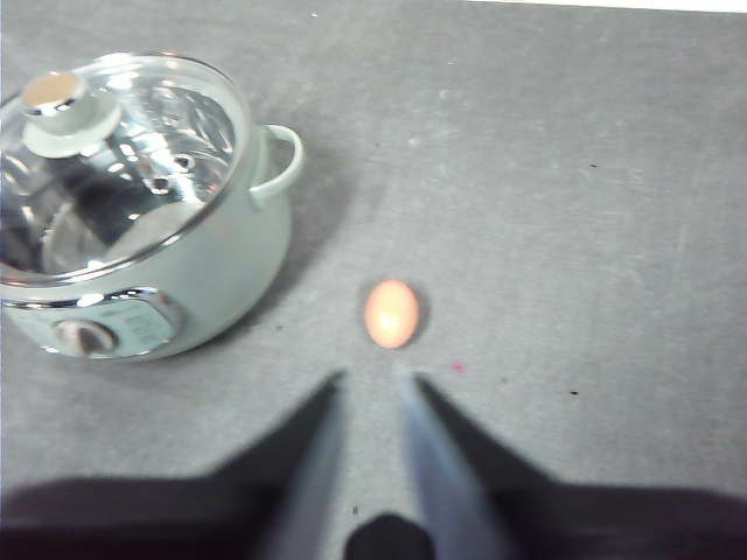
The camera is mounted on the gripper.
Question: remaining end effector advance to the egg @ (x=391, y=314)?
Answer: About 26.2 cm.

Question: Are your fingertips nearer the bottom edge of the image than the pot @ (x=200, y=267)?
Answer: Yes.

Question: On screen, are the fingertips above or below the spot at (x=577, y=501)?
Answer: Above.

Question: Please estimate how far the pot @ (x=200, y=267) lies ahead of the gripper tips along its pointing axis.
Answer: About 23.9 cm.

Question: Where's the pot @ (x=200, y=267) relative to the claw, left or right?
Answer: Left.

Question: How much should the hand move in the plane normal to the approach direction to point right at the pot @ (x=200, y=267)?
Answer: Left 13.0 cm and down 5.7 cm.

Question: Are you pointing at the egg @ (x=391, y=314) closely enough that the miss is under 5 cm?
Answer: No.

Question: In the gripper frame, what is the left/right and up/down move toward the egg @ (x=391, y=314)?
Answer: Right 0.8 cm and down 10.5 cm.

